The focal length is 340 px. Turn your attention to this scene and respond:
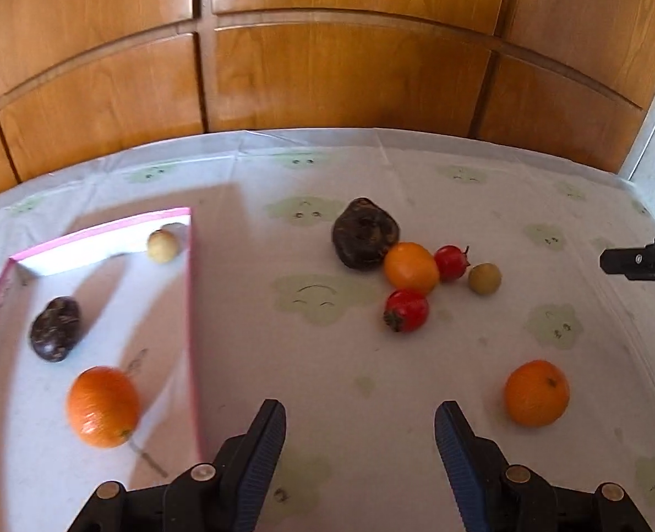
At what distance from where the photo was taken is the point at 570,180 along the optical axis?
0.41m

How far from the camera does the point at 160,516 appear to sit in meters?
0.06

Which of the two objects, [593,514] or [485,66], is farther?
[485,66]

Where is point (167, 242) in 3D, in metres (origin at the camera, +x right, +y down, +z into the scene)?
(-0.113, -0.019, 0.220)

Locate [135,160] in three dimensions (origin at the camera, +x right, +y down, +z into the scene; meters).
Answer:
(-0.240, -0.140, 0.361)

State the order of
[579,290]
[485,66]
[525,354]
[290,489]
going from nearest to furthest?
[290,489] → [525,354] → [579,290] → [485,66]

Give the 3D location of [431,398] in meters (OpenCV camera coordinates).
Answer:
(0.058, 0.073, 0.171)

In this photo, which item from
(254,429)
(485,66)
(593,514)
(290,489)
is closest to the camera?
(593,514)

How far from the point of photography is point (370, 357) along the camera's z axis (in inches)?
7.44

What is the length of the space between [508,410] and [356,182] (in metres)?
0.24

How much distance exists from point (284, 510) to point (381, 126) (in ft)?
1.51

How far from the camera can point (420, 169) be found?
355mm

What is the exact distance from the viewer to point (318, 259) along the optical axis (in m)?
0.24

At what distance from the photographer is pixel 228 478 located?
0.222ft

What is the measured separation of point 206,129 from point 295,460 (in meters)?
0.44

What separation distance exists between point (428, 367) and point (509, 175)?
0.31m

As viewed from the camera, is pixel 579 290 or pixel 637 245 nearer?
pixel 579 290

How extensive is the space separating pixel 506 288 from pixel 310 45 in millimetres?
361

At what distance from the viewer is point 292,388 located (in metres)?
0.17

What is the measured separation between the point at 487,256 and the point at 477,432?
0.15 meters

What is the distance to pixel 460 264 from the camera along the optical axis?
0.23 m

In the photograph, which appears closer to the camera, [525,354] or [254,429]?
[254,429]

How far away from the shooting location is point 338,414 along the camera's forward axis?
16.3 centimetres
